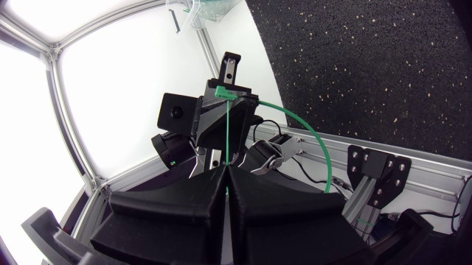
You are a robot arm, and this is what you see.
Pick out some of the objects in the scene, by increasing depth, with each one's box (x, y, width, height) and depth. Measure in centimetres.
- clear plastic bag: [166, 0, 75, 34], 46.2 cm
- aluminum profile frame: [100, 155, 68, 36], 66.6 cm

